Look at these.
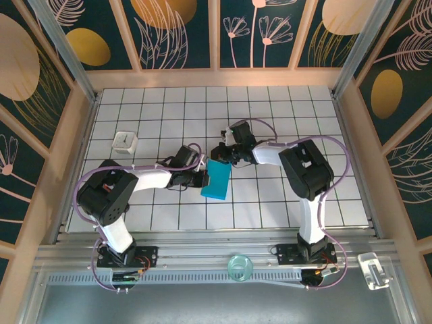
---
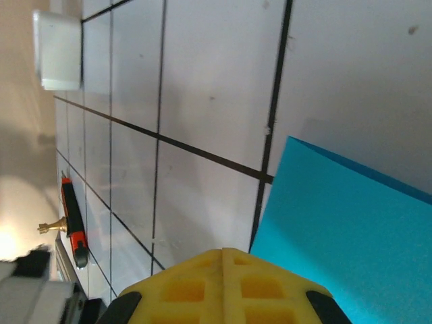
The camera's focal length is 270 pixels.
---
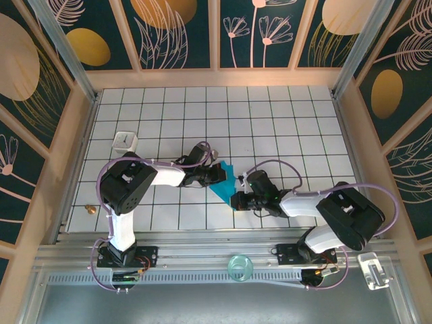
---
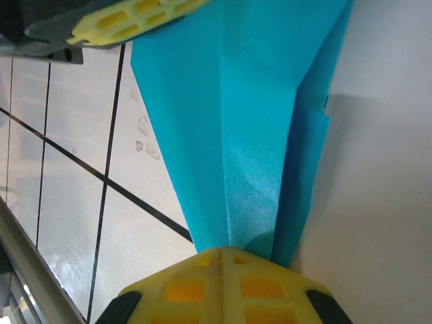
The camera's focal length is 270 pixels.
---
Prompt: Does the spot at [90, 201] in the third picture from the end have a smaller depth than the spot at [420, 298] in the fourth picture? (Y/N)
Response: N

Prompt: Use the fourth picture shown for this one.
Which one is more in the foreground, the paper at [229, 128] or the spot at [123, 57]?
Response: the paper at [229, 128]

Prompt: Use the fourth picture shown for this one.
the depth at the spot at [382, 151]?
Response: 65mm

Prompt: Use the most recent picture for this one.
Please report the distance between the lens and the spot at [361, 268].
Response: 69mm

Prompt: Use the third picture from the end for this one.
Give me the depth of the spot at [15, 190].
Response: 544mm

